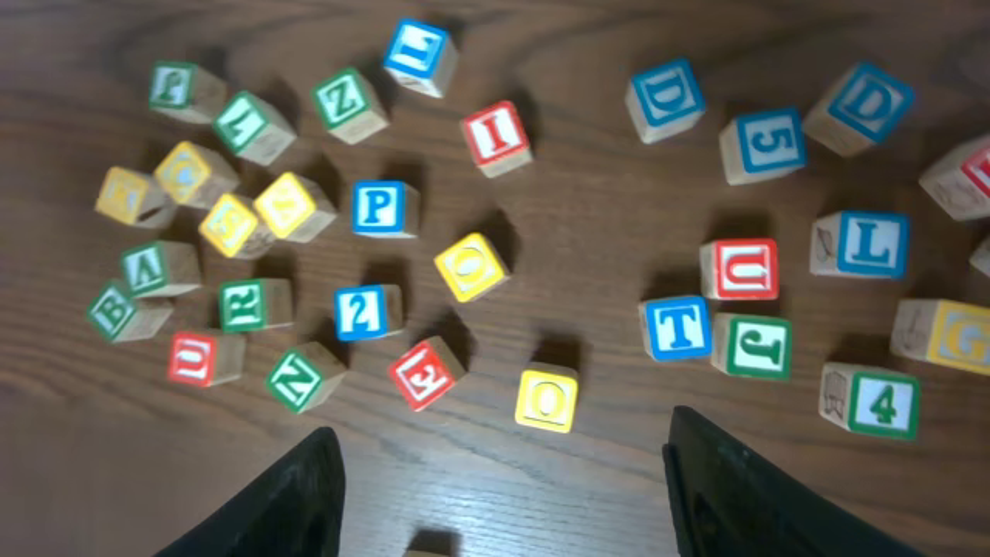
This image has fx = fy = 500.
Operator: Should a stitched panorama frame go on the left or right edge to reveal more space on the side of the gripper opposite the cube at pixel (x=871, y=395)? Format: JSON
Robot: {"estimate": "left"}
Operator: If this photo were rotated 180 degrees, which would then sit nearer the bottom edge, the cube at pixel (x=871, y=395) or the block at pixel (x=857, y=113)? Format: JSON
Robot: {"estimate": "the block"}
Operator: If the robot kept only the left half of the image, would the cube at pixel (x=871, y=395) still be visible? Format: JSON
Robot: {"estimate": "no"}
